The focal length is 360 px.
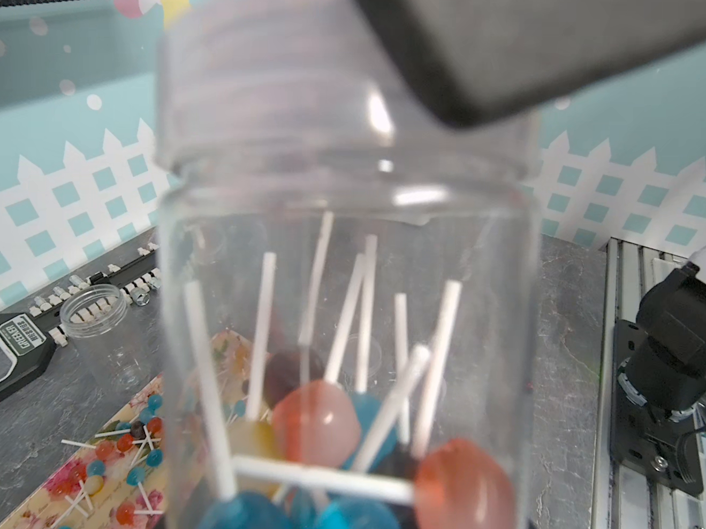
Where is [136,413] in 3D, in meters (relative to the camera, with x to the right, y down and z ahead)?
(-0.241, 0.155, 0.392)

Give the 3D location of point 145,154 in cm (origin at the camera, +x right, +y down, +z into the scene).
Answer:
(-35.5, -17.6, 59.8)

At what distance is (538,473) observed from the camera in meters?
0.373

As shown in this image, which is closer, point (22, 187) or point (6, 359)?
point (6, 359)

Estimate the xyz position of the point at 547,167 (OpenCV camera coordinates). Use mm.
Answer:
(332, -156, 625)

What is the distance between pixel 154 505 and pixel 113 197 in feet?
1.487

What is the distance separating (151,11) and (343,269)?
2.103ft

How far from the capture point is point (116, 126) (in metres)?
0.548

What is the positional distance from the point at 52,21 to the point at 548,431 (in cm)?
76.3

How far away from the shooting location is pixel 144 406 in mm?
399

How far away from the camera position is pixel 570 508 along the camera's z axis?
1.159ft

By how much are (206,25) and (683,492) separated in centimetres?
53.6

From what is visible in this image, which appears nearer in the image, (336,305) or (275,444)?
(275,444)

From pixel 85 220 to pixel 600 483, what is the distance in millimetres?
752

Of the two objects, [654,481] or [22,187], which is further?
[22,187]

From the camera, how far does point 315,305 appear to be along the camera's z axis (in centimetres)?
9.3

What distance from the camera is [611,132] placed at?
22.38 inches

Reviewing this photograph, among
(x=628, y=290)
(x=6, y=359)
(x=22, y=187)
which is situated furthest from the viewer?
(x=628, y=290)

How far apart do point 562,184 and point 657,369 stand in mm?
347

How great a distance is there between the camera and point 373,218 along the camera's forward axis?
0.357ft

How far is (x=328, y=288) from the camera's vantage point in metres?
0.097

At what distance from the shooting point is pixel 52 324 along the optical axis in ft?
1.489

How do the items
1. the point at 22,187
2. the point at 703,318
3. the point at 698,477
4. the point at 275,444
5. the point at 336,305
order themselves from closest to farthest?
the point at 275,444
the point at 336,305
the point at 703,318
the point at 698,477
the point at 22,187
